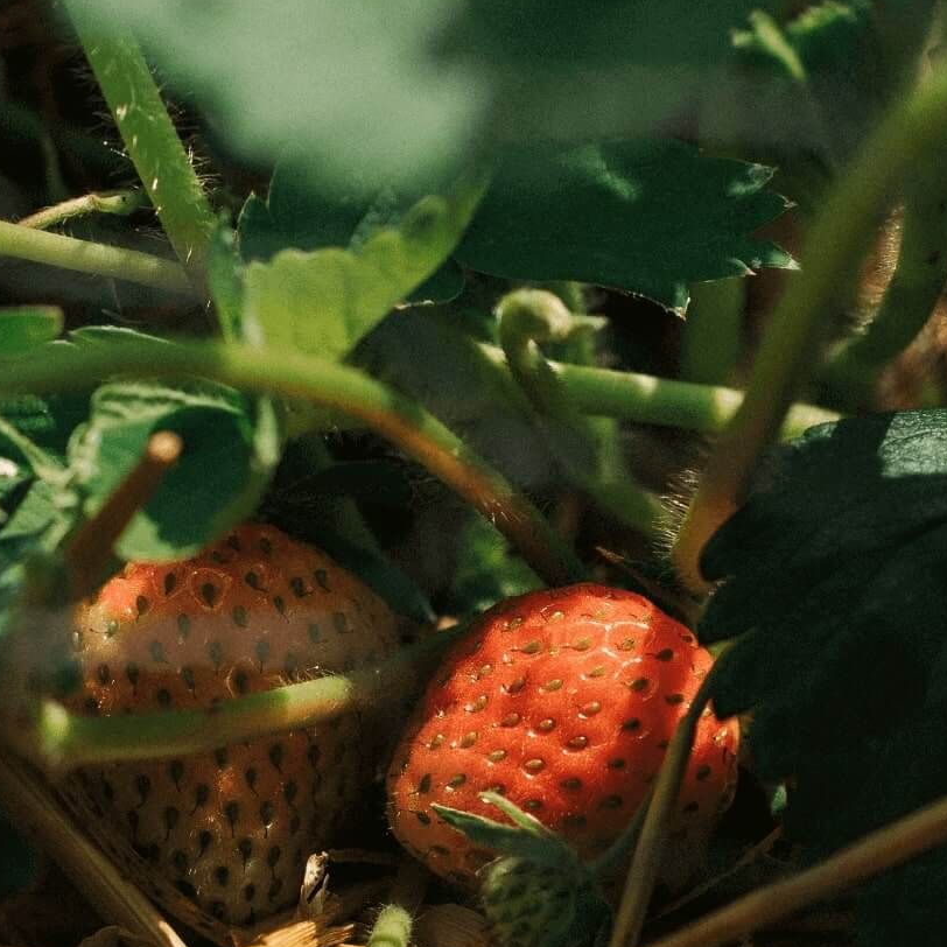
Operator: how far is it the hairy green stem @ column 874, row 195 to the serrated green leaf @ column 623, row 218
(Unit: inches)
Robot: 1.8 in
Operator: how far is it the strawberry stem @ column 225, row 717 to the green leaf @ column 918, row 680
(Unit: inches)
Robot: 2.5 in
Operator: how far is it the spot at column 343, row 736 to the spot at column 131, row 685
(Unit: inches)
Robot: 0.9 in
Operator: how far is it the spot at column 916, row 548 to the spot at column 283, row 68
(Unit: inches)
Robot: 2.9 in
Operator: From where this photo was taken, how far away is the hairy green stem @ column 874, row 195? (Unit: inches)
Robot: 8.9 in
